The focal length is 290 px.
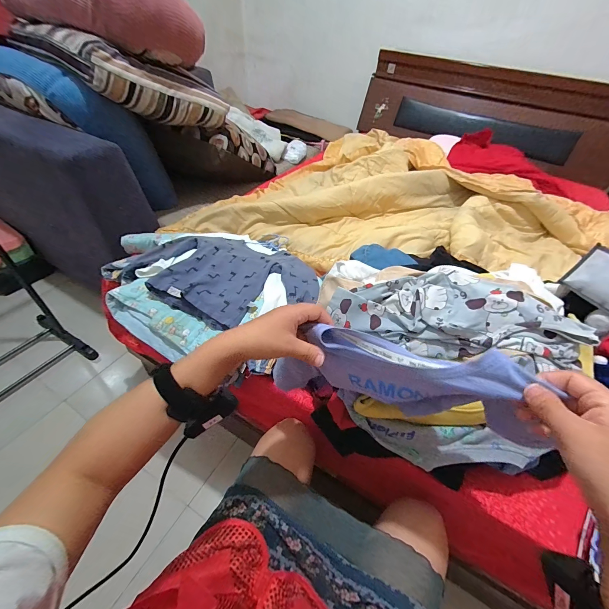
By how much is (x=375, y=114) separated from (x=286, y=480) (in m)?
2.39

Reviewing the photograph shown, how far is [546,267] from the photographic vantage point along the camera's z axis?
1056 millimetres

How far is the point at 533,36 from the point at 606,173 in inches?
36.89

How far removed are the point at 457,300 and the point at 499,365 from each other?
0.753ft

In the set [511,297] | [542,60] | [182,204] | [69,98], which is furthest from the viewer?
[542,60]

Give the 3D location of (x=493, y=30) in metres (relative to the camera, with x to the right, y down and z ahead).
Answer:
(1.210, -1.754, 1.863)

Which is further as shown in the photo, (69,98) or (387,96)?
(387,96)

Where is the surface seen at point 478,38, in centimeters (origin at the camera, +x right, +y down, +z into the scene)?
(115.1, -176.2, 192.4)

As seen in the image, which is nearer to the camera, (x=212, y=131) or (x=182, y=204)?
(x=212, y=131)

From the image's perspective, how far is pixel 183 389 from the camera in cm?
32.5

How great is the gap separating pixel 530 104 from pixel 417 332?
214.7cm

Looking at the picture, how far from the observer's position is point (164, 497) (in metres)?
0.81

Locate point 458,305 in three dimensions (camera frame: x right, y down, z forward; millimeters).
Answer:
(265, 2, 499)

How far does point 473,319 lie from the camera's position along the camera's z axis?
482 millimetres

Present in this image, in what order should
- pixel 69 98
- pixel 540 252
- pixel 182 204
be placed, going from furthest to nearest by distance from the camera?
1. pixel 182 204
2. pixel 540 252
3. pixel 69 98

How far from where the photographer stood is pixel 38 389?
100.5 centimetres

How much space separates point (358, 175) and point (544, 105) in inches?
54.54

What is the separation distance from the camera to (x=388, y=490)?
0.72m

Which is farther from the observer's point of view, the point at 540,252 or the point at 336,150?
the point at 336,150

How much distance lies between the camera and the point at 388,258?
26.95 inches

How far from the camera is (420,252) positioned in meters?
0.96

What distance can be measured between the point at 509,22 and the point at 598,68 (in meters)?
0.59

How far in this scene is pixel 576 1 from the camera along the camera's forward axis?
1.58 metres
